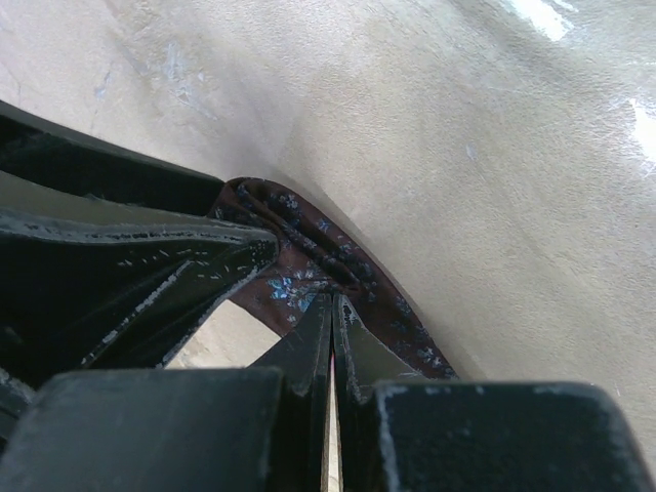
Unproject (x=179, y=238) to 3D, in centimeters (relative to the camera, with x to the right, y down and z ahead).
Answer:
(-4.1, -0.4, 10.7)

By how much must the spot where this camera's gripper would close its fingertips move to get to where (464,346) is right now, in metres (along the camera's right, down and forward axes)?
(0.050, 0.018, 0.004)

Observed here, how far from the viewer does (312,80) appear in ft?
0.501

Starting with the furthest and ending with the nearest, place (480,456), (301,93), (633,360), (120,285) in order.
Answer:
(301,93) → (633,360) → (120,285) → (480,456)

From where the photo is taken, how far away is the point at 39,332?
9.4 centimetres

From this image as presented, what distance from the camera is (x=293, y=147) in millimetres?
165

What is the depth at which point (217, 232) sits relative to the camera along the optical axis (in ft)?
0.385

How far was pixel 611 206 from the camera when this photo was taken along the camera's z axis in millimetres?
119

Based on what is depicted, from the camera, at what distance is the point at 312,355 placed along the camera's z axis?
87mm

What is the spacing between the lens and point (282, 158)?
169mm

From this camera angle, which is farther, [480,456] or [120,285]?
[120,285]

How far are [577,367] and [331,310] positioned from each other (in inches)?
3.43

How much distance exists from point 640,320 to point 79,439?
0.147m

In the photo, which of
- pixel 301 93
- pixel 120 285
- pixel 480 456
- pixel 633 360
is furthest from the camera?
pixel 301 93

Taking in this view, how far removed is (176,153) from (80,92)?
0.077m

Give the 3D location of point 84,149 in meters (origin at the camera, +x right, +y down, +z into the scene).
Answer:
(-0.074, -0.031, 0.118)

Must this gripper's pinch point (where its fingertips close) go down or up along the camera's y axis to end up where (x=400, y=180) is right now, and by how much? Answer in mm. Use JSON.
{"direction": "up", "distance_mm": 44}

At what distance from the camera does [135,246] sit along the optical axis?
0.323 ft

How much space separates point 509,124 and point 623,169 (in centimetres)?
3.4

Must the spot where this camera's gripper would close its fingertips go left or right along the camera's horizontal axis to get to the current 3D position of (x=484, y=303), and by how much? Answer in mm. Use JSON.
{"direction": "right", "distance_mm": 55}

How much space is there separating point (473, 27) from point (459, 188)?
0.050m

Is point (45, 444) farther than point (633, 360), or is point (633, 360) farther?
point (633, 360)

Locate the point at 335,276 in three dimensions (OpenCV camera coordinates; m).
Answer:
(0.000, 0.009, 0.146)

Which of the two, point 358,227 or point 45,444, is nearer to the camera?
point 45,444

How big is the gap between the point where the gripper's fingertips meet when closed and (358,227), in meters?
0.032

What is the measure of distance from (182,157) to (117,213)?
0.109m

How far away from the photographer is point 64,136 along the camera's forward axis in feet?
0.377
